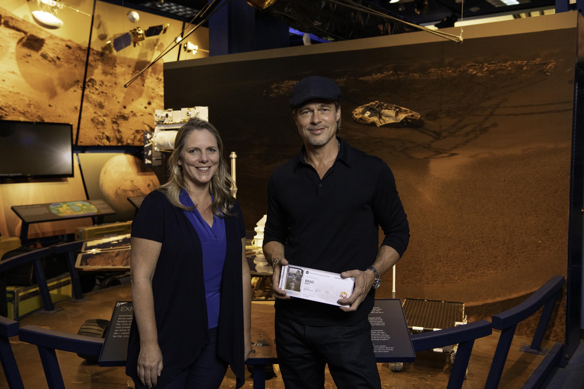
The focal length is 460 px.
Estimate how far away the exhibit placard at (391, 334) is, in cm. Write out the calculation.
Opposite edges: (383, 299), (396, 362)
Physical size ~ 28.9 cm
Size in pixels = sqrt((396 - 383)**2 + (362 - 299)**2) = 64 px
Distance = focal length * physical size / size in pixels = 460 * 28.9 / 64 = 207.7 cm
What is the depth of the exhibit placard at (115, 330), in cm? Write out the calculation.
Opposite edges: (121, 301), (111, 366)
Physical size ~ 28.5 cm
Size in pixels = sqrt((121 - 111)**2 + (366 - 301)**2) = 66 px
Distance = focal length * physical size / size in pixels = 460 * 28.5 / 66 = 198.6 cm
